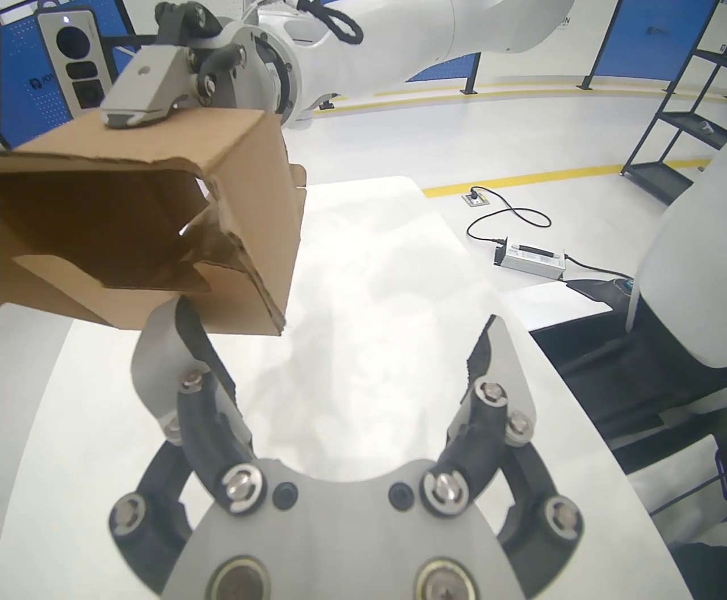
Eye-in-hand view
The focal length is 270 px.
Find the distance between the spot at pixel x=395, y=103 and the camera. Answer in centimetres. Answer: around 258.3 cm
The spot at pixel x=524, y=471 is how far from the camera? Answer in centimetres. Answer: around 7.0 cm
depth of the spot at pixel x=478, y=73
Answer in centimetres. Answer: around 272.5 cm
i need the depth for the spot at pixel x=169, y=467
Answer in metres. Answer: around 0.073 m
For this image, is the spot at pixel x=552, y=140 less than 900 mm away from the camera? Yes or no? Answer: no
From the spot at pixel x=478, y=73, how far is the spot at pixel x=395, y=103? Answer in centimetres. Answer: around 105.0 cm
